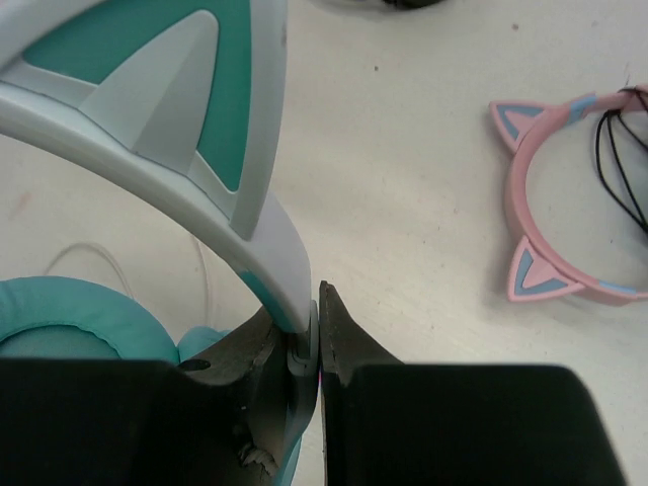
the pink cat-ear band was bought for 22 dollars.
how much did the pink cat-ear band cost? 22 dollars
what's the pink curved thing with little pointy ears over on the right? it's a cat-ear headband, like the band from a pair of headphones.
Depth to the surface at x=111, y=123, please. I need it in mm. The picture puts the surface at x=111, y=123 at a depth of 63 mm.
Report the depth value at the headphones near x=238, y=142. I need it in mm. The distance between the lens and the headphones near x=238, y=142 is 67 mm.
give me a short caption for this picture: a gripper up close with a white and teal cat-ear headset while a pink one lies nearby.
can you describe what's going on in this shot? a dark gripper at the bottom of the view is right by a white and teal cat-ear headband with teal cushioned padding. a pink and blue cat-ear band with thin black cords lies off to the right. everything is on a pale, lightly speckled surface.
